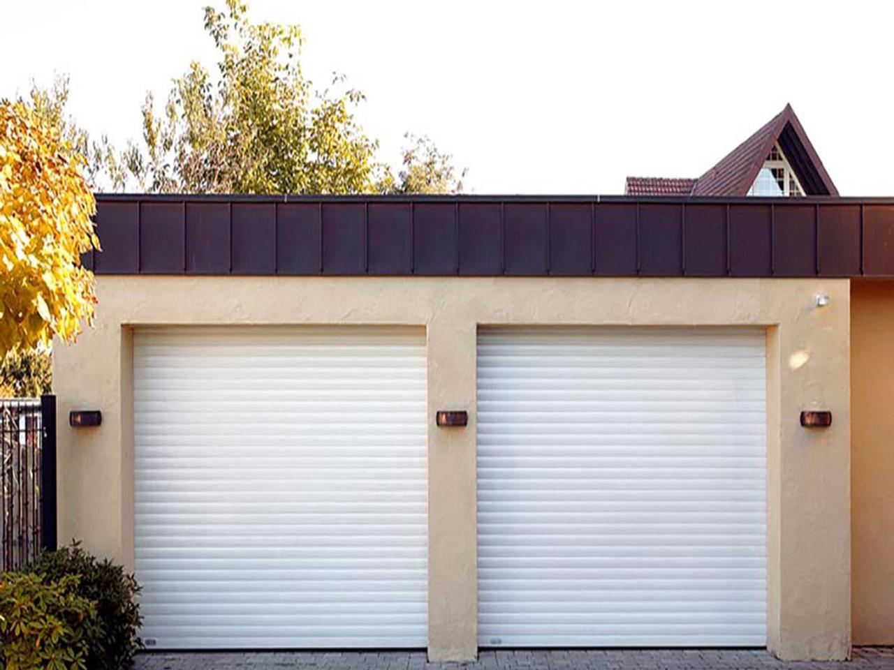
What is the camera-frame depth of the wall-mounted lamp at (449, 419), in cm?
696.1
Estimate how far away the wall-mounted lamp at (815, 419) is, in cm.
699.6
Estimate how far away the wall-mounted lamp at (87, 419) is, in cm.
689.1
